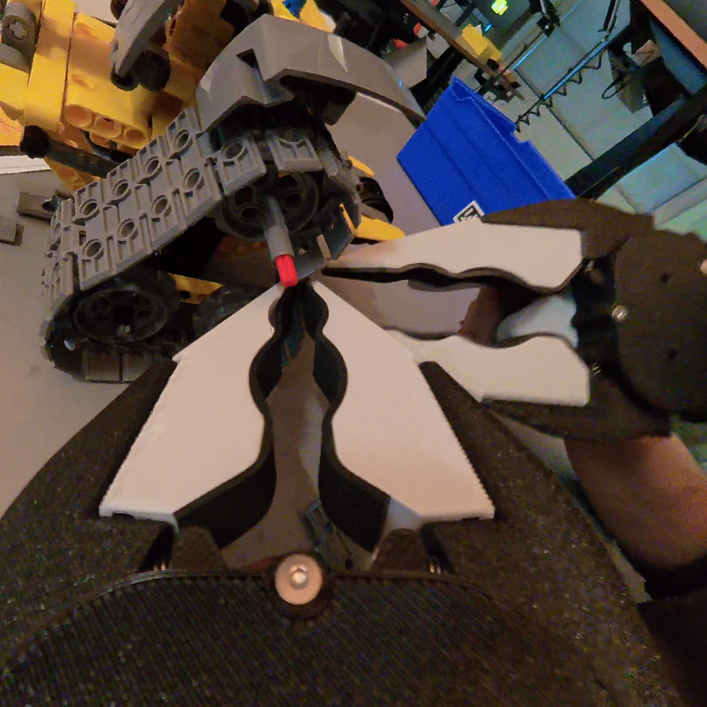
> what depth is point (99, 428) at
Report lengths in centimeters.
7.3 centimeters
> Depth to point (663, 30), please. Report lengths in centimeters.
128.3 centimeters
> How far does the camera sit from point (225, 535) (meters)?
0.070 meters
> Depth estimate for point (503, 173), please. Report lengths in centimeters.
42.0 centimeters
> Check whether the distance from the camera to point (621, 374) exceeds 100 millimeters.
yes
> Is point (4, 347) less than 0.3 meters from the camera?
yes
